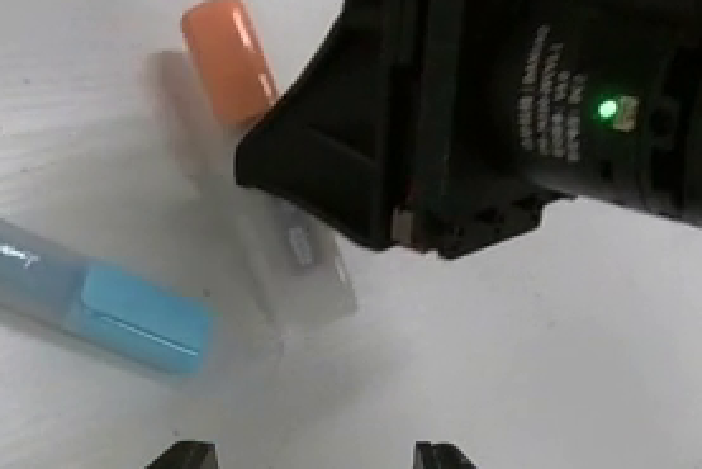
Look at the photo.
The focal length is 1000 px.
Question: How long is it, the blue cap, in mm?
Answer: 44 mm.

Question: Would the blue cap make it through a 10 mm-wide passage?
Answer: No.

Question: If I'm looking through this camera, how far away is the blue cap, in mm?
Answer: 295 mm.

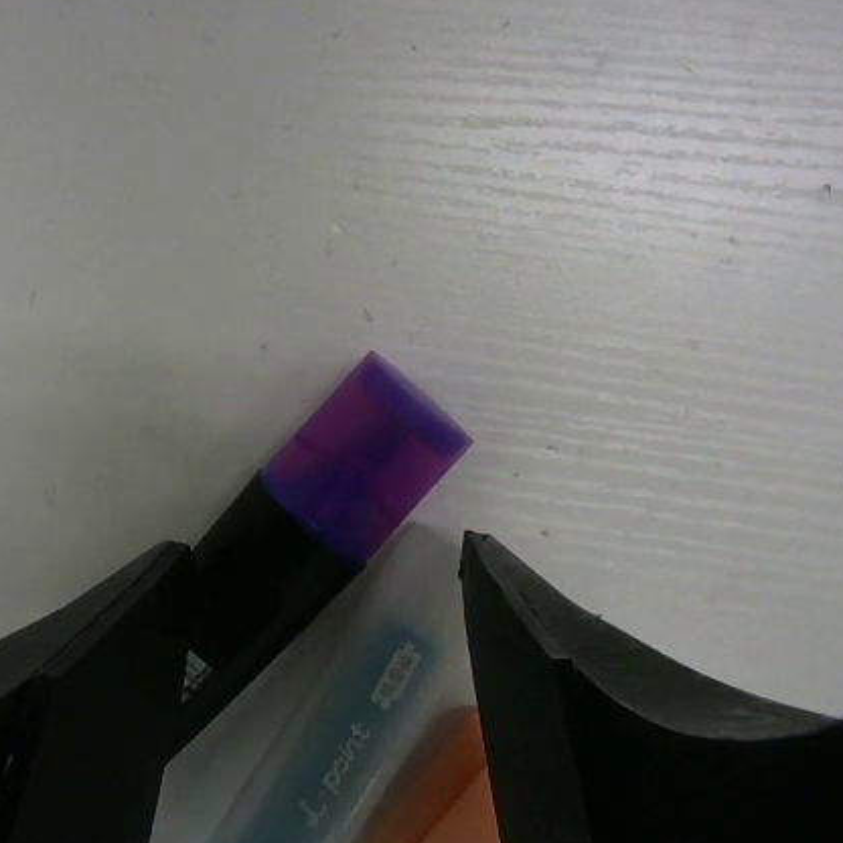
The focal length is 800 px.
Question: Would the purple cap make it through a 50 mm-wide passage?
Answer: Yes.

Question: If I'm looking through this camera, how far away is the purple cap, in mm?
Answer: 146 mm.

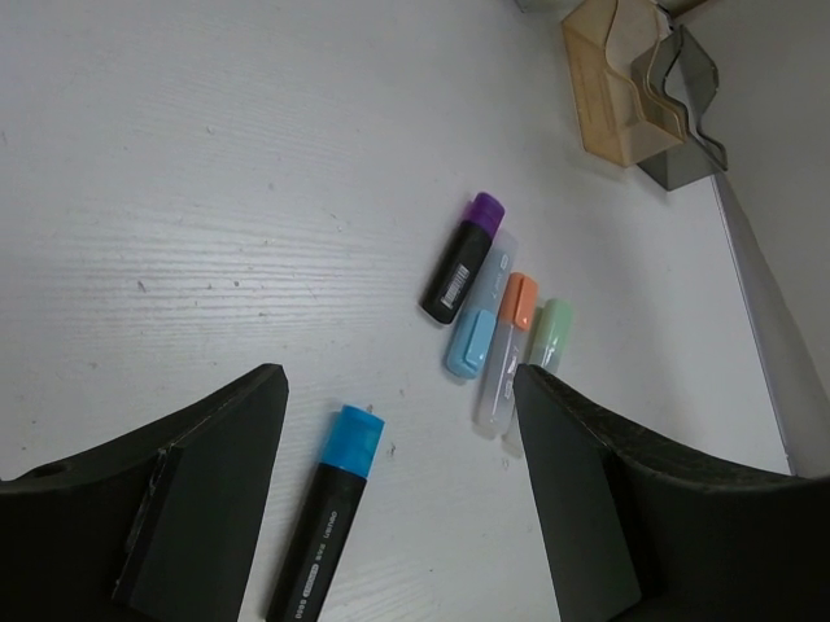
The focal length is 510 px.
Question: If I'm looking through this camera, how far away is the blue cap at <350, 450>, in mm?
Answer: 255 mm.

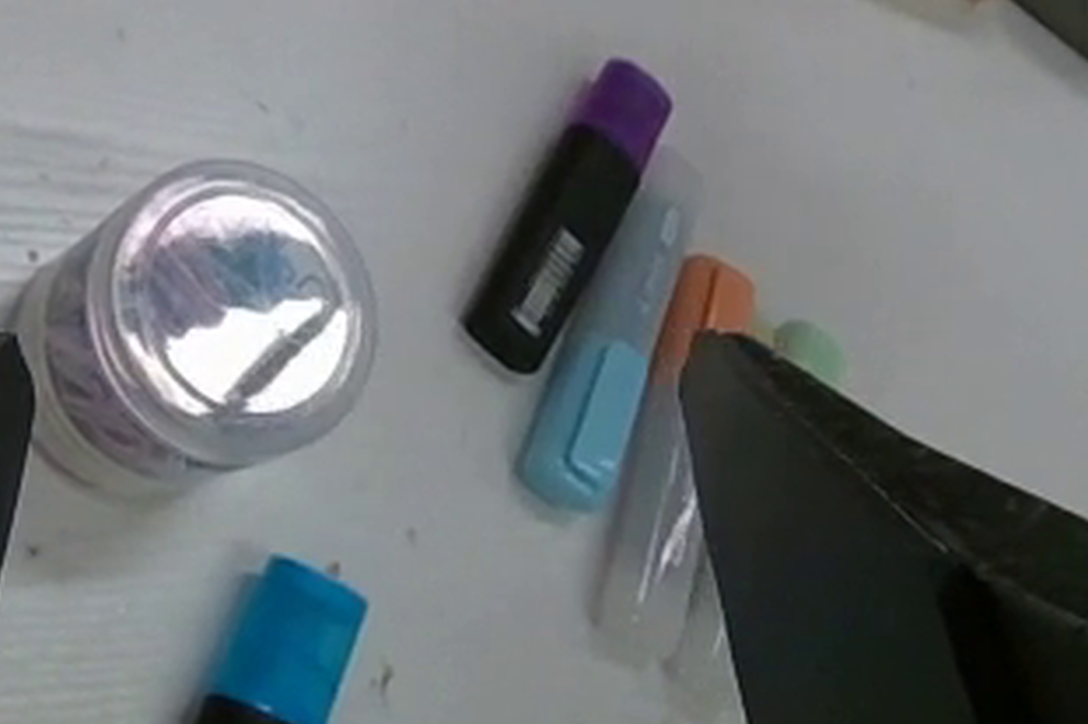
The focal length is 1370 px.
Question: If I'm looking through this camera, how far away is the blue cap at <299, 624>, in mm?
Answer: 287 mm.

